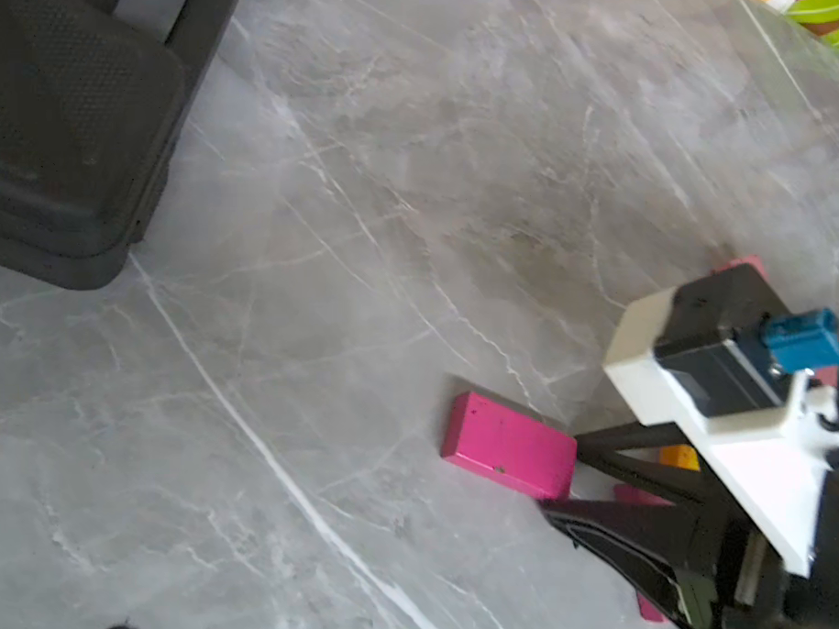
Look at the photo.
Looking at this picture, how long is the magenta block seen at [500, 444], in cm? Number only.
6.3

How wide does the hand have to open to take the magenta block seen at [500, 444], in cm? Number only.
3.1

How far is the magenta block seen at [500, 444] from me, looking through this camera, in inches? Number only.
10.7

